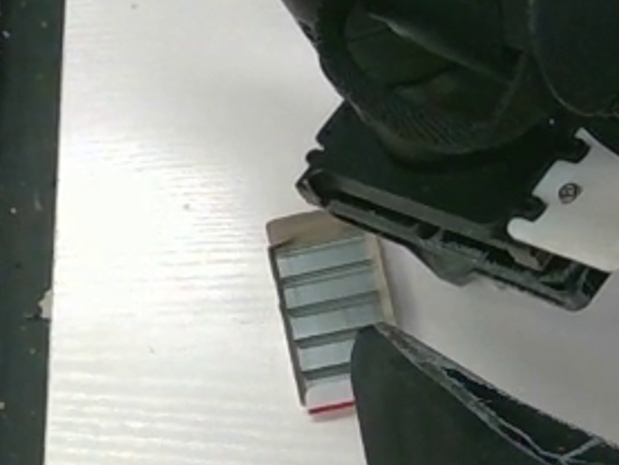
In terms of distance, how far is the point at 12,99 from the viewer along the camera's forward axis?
0.429 meters

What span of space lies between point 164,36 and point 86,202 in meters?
0.083

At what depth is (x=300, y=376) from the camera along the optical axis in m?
0.386

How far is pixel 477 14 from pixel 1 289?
0.931ft

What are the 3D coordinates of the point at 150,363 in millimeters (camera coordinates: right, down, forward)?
(-66, 54, 395)

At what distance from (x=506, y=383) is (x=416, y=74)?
0.632ft

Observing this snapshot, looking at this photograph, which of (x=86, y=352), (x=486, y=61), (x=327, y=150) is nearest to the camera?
(x=486, y=61)

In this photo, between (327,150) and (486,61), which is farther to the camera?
(327,150)

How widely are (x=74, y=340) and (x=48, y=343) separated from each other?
12 mm

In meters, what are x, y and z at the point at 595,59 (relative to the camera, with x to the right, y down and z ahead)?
(0.049, -0.031, 0.184)

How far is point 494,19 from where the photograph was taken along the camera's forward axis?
18.0cm

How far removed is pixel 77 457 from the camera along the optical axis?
387 mm

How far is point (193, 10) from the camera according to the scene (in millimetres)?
434

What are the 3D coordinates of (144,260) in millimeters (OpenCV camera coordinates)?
(-71, 12, 406)

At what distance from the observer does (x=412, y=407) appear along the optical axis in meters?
0.124

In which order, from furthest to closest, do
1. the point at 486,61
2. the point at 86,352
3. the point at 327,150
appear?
the point at 86,352, the point at 327,150, the point at 486,61

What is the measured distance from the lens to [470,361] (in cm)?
39.0

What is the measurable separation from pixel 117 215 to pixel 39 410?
3.52 inches

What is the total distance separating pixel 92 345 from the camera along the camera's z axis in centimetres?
39.8

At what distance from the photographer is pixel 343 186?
312mm

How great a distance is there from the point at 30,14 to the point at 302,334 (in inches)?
7.77

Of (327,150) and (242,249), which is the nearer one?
(327,150)
